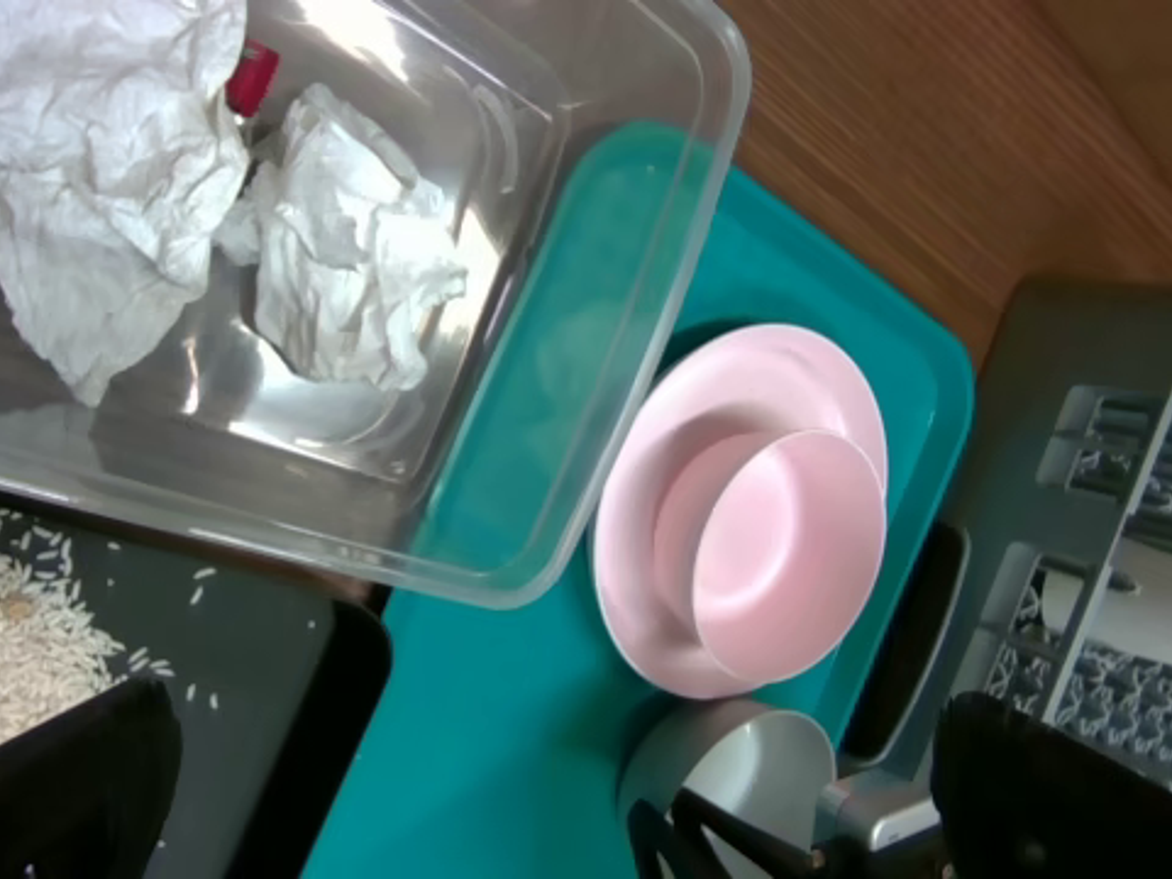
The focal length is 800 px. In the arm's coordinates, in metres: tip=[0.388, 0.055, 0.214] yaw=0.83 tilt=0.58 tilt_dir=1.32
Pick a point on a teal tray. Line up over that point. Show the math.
Teal tray: pixel (516, 709)
Where the gripper would land: (251, 430)
Gap right in the picture ≈ 0.106 m
Gap up in the picture ≈ -0.139 m
Picture right, in the arm's axes = (cos(yaw), sin(yaw)) = (cos(0.83), sin(0.83)) = (0.675, 0.738)
Picture up, in the arm's axes = (-sin(yaw), cos(yaw)) = (-0.738, 0.675)
Move = gap right * picture right + gap up * picture up = 0.106 * (0.675, 0.738) + (-0.139) * (-0.738, 0.675) = (0.174, -0.016) m
New position = tip + move = (0.388, 0.055) + (0.174, -0.016) = (0.562, 0.039) m
Distance to move = sqrt(0.174^2 + (-0.016)^2) = 0.175 m
Lined up already (within 0.02 m)? 0.175 >= 0.02, so no
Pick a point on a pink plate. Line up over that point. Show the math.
Pink plate: pixel (770, 379)
Where the gripper would land: (251, 430)
Gap right in the picture ≈ 0.242 m
Gap up in the picture ≈ 0.005 m
Picture right, in the arm's axes = (cos(yaw), sin(yaw)) = (cos(0.83), sin(0.83)) = (0.675, 0.738)
Picture up, in the arm's axes = (-sin(yaw), cos(yaw)) = (-0.738, 0.675)
Move = gap right * picture right + gap up * picture up = 0.242 * (0.675, 0.738) + 0.005 * (-0.738, 0.675) = (0.160, 0.182) m
New position = tip + move = (0.388, 0.055) + (0.160, 0.182) = (0.548, 0.237) m
Distance to move = sqrt(0.160^2 + 0.182^2) = 0.242 m
Lined up already (within 0.02 m)? 0.242 >= 0.02, so no
